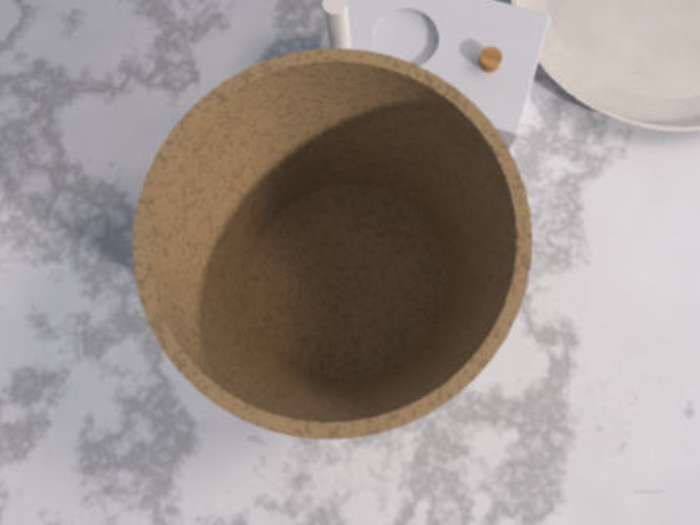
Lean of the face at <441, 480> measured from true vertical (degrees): 90
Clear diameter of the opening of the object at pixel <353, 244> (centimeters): 12
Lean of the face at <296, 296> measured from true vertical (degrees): 90
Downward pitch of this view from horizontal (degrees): 80
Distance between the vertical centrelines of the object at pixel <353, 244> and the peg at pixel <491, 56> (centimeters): 11
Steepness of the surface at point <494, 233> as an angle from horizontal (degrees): 84
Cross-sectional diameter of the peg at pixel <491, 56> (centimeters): 1
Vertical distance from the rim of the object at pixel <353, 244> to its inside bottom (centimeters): 11
